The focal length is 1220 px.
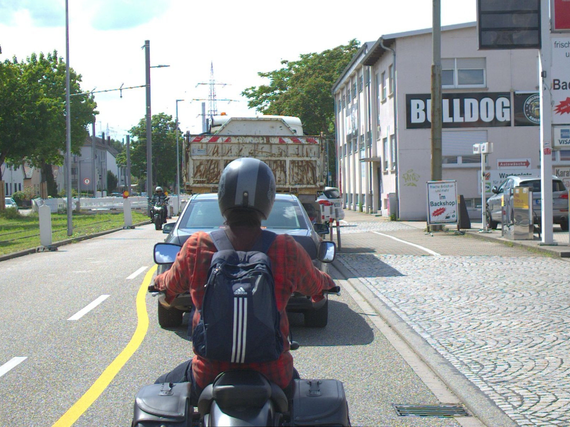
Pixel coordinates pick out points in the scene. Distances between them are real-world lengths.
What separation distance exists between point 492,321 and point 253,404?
9299 mm

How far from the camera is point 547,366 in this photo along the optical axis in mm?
10078

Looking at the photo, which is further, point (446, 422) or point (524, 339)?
point (524, 339)

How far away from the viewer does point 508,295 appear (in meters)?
16.3

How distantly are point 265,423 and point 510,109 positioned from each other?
46257mm

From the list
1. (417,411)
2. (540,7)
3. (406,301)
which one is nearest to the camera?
(417,411)

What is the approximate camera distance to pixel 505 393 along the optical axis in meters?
8.88

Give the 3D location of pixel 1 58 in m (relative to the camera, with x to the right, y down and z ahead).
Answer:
(-13.63, -7.44, 58.67)

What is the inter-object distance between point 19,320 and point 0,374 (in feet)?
13.9

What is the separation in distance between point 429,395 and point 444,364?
135cm

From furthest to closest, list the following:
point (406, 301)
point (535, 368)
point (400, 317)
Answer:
point (406, 301)
point (400, 317)
point (535, 368)

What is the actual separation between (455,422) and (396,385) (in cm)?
139

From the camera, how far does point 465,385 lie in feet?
30.9

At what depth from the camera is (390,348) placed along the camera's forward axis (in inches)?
466

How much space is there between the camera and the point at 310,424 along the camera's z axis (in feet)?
14.8

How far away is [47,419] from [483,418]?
116 inches

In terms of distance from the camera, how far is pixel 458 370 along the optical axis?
10.2 m

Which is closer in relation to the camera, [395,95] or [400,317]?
[400,317]

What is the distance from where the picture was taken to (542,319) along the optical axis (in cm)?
1349

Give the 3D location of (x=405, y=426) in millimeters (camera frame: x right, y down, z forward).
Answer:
(785, 1377, 7952)

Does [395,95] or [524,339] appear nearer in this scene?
[524,339]

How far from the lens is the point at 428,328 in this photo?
13.1m

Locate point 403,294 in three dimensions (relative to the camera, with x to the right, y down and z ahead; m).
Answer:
(1.65, 1.11, 17.01)
